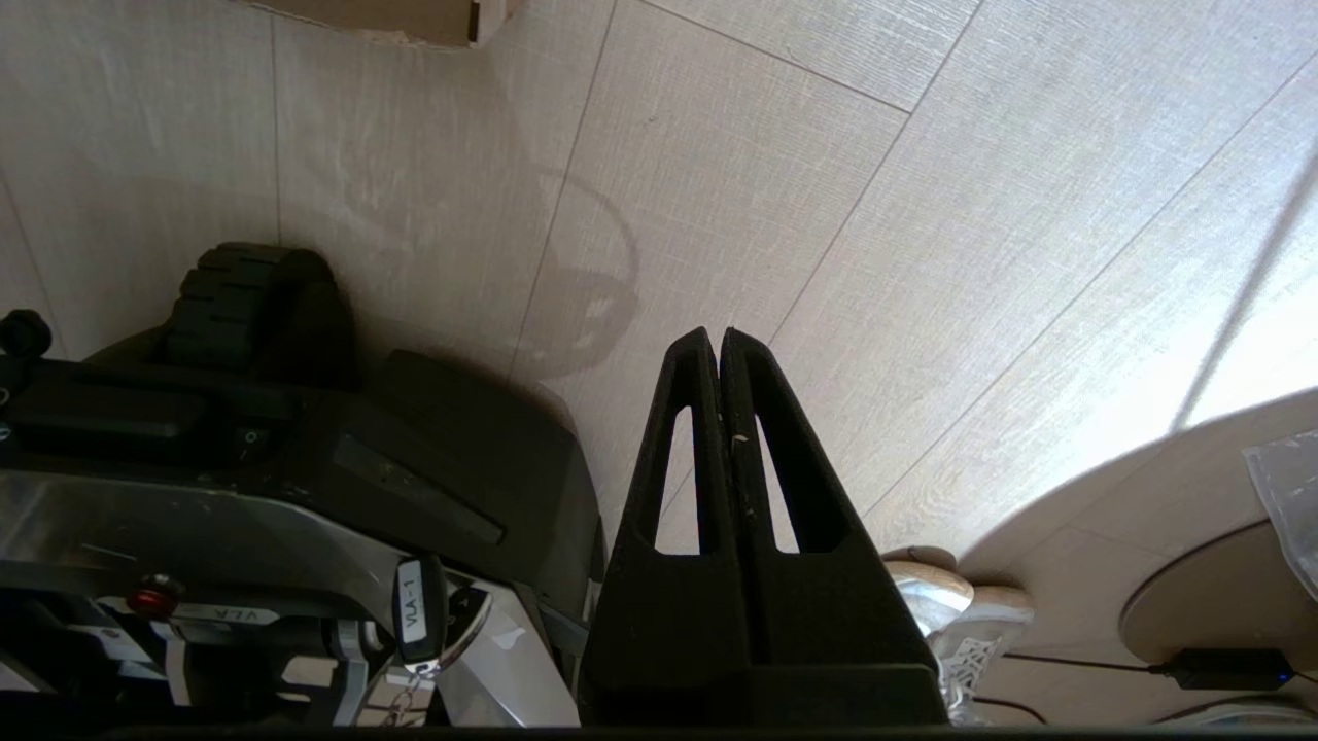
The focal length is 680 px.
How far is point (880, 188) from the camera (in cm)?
46.6
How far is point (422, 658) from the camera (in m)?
0.345
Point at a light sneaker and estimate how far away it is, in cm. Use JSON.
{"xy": [935, 590], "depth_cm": 71.5}
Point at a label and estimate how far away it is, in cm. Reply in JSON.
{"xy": [409, 569], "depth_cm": 36.1}
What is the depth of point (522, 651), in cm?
42.7
